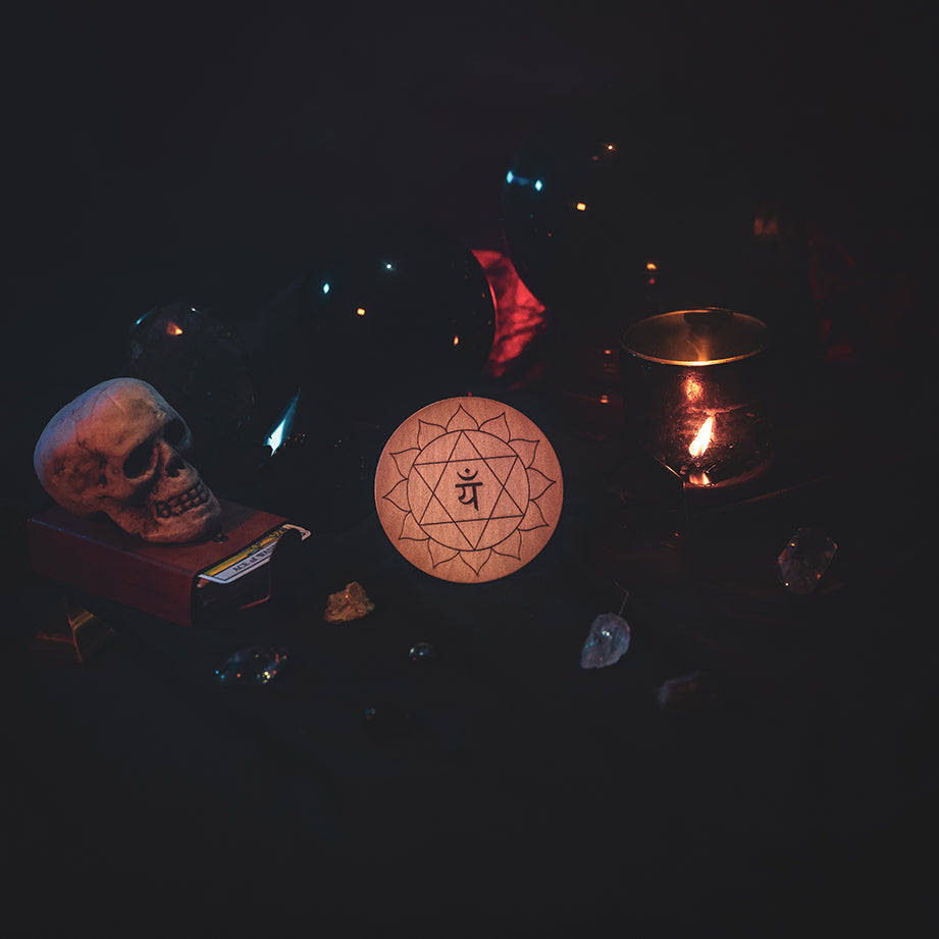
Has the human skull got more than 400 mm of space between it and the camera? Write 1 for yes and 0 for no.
1
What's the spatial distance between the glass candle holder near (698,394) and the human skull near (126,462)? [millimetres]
294
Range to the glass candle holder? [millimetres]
654
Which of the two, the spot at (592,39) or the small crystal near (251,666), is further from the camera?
spot at (592,39)
